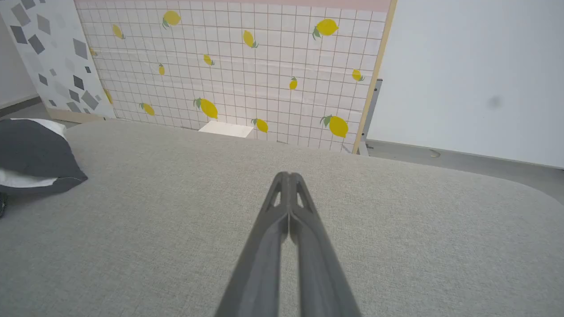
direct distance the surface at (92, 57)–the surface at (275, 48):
35 inches
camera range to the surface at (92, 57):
39 inches
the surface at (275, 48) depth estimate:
32 inches
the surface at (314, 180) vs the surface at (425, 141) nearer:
the surface at (314, 180)
